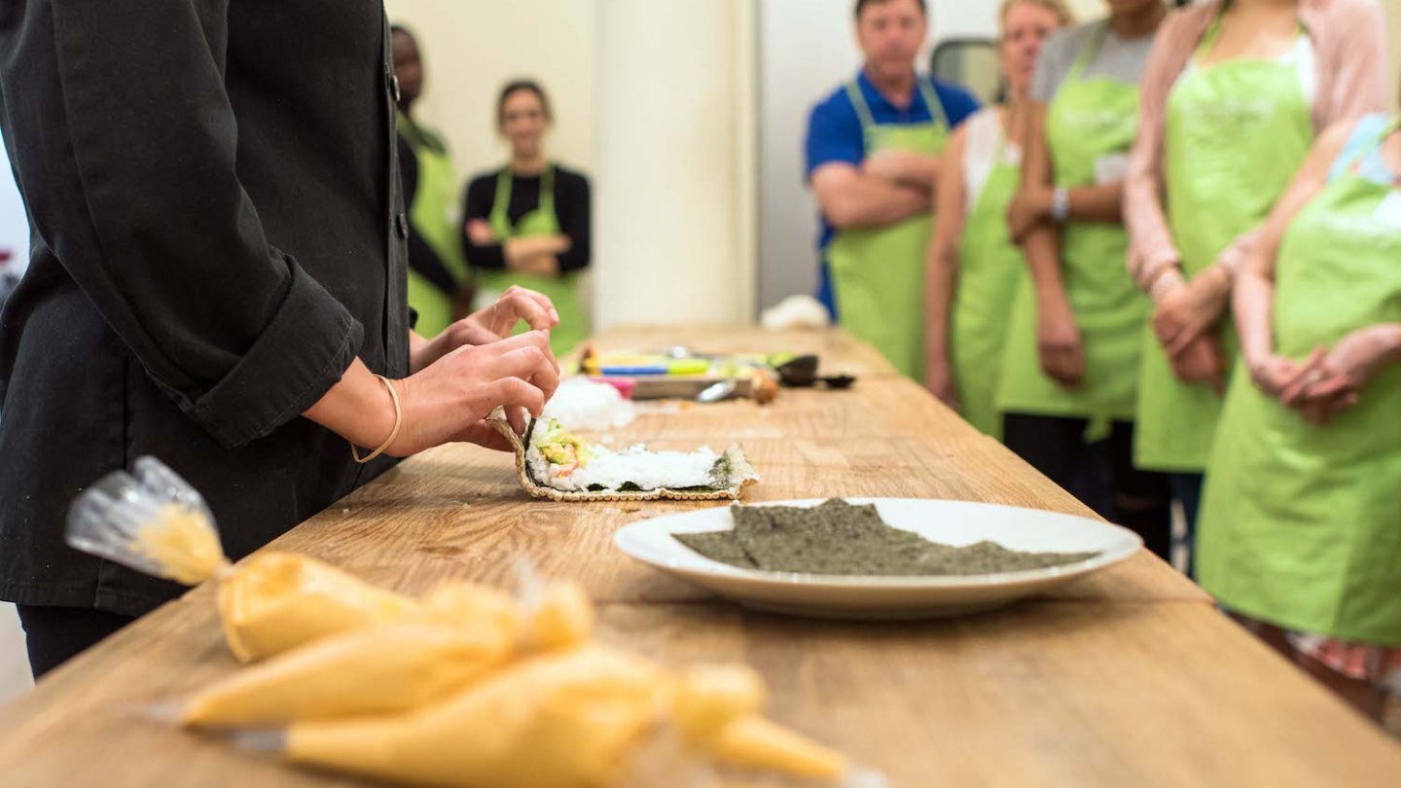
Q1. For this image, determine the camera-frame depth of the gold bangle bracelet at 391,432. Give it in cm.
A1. 157.7

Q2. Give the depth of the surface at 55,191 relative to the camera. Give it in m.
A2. 1.417

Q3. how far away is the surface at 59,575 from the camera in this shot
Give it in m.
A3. 1.547

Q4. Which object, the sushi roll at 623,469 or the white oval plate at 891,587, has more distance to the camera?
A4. sushi roll

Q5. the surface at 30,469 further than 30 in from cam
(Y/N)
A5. Y

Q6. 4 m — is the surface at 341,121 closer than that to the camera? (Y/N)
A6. Y

